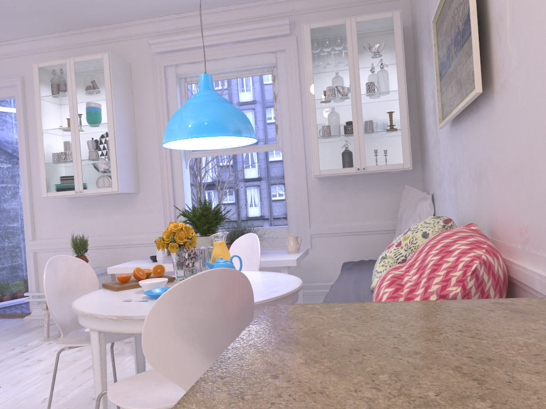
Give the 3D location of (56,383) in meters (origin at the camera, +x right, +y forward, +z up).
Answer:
(-1.36, 2.97, -1.13)

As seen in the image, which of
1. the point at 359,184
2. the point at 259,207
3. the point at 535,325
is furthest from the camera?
the point at 259,207

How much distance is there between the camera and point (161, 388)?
161 cm

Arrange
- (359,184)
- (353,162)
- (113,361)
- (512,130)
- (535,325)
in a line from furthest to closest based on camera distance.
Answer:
(359,184) > (353,162) > (113,361) > (512,130) > (535,325)

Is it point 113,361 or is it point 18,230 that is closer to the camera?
point 113,361

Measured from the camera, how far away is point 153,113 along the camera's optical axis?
15.5ft

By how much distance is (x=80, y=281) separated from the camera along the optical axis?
2571mm

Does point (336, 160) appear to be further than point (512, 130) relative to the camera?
Yes

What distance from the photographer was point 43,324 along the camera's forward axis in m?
4.69

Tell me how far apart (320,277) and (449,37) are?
8.72 ft

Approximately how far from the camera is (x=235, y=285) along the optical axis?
1.56m

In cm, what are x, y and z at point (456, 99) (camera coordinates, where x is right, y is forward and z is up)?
(85, 219, 48)

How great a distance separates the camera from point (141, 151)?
15.6 ft

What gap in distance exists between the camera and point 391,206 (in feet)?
14.0

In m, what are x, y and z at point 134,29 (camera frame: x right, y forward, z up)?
(-1.39, 4.73, 1.75)

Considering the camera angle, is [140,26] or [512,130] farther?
[140,26]

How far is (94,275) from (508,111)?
2.19 metres

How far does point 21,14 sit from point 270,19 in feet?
7.49

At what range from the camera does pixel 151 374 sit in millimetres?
1739

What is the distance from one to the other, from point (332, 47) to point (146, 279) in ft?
8.15

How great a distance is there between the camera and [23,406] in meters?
2.65

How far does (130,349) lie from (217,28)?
9.92ft

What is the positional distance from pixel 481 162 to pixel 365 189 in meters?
2.27
